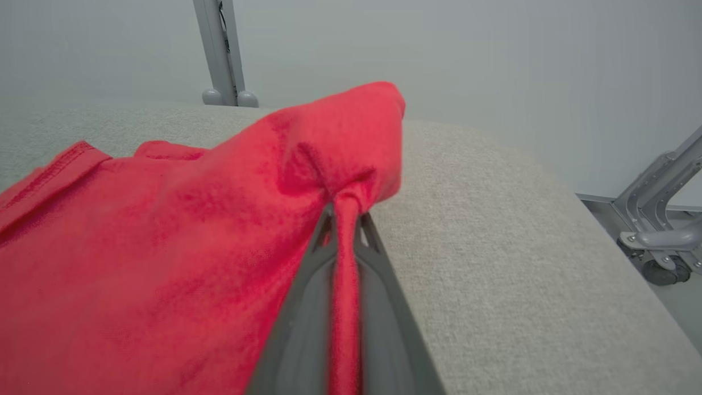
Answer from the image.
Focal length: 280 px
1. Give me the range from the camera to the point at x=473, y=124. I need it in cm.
Depth: 60.1 cm.
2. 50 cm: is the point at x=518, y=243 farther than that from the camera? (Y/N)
N
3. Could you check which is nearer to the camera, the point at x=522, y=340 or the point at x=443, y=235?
The point at x=522, y=340 is nearer the lens.
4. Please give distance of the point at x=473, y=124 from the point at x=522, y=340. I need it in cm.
54.3 cm or so.
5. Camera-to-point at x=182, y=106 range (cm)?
It's 28.7 cm away.
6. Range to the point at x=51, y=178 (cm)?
Looks like 16.1 cm.
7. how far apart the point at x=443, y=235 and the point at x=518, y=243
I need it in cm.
Close to 5.6 cm.
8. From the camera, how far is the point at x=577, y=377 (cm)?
13.6 cm, roughly.
